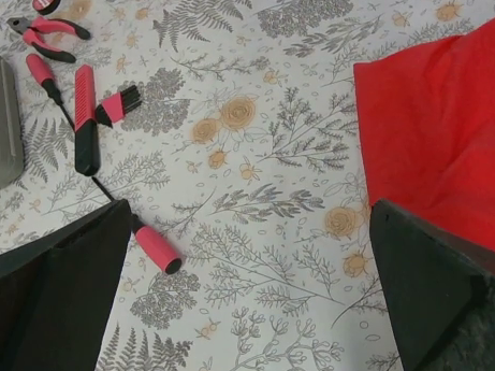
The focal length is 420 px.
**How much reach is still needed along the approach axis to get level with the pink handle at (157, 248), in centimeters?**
About 10.7 cm

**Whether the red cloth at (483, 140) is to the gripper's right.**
Yep

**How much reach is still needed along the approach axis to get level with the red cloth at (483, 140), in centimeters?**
About 14.1 cm

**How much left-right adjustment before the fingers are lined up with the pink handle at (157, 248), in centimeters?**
Left by 8.9 cm

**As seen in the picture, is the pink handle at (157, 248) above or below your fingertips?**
Below

